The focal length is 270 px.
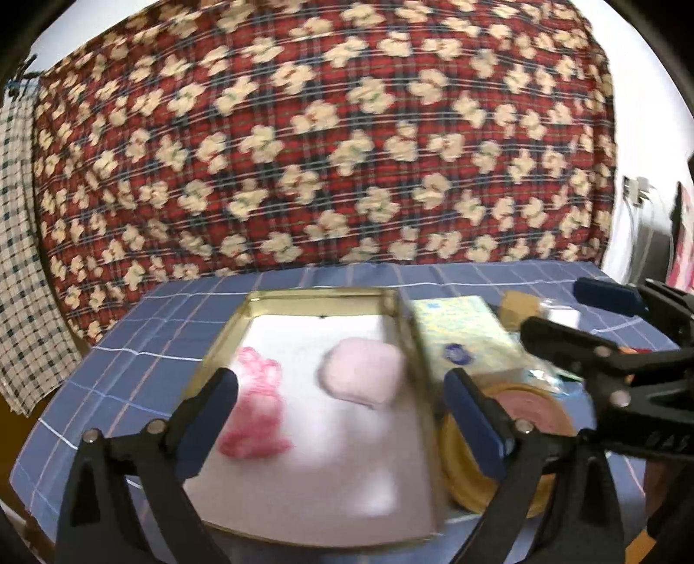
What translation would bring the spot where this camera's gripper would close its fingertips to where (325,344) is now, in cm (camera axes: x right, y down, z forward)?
(-1.7, 2.1, 17.9)

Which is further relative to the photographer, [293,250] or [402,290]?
[293,250]

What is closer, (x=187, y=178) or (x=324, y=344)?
(x=324, y=344)

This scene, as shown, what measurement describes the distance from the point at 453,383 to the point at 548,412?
0.128 metres

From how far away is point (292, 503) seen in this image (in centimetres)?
14.6

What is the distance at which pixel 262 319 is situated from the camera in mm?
357

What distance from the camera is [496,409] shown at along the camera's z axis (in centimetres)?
7.4

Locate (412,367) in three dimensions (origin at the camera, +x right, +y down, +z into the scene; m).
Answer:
(0.065, 0.063, 0.224)

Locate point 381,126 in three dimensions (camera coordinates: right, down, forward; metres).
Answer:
(0.073, -0.294, 0.387)

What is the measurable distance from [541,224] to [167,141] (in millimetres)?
840

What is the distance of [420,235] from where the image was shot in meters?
0.509

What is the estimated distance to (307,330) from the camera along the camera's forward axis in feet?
1.102

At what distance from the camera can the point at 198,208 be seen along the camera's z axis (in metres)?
0.445

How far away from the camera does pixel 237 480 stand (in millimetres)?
159

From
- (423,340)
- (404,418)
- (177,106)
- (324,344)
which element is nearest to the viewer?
(404,418)

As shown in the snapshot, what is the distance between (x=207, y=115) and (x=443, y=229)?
51.5 centimetres

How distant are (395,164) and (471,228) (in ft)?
0.714

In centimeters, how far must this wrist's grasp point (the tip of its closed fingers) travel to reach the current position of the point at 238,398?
10.5

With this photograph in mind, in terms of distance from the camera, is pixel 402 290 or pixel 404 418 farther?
pixel 402 290

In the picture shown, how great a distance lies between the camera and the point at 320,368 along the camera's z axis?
10.84 inches

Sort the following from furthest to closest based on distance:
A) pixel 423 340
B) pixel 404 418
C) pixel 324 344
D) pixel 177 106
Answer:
1. pixel 177 106
2. pixel 324 344
3. pixel 423 340
4. pixel 404 418

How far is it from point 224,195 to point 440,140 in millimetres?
415

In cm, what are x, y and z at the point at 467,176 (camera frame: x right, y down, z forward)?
(25.3, -23.8, 44.2)

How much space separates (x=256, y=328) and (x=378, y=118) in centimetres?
39.4

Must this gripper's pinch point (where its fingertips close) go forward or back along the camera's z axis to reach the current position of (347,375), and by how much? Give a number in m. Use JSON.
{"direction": "forward", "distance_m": 0.096}

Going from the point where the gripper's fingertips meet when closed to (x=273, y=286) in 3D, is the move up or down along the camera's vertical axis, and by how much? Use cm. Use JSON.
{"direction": "up", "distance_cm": 5.5}

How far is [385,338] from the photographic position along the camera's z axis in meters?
0.313
